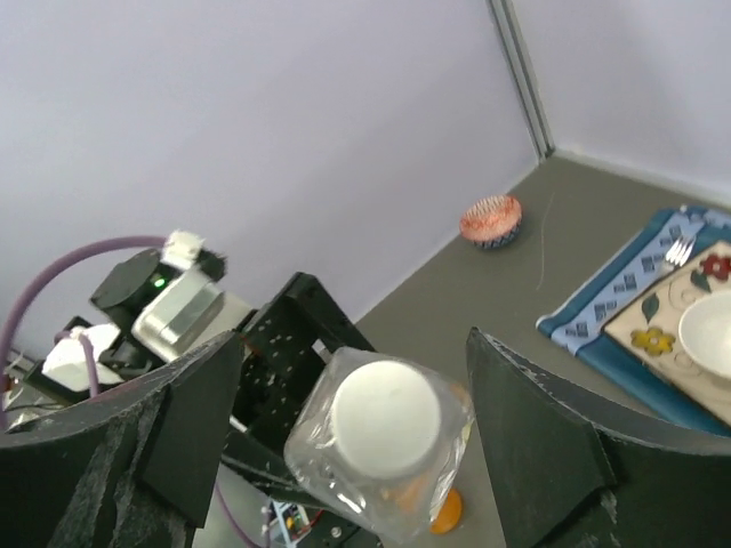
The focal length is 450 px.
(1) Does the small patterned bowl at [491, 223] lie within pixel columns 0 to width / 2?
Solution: no
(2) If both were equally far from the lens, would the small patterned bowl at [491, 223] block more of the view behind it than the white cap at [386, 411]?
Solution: yes
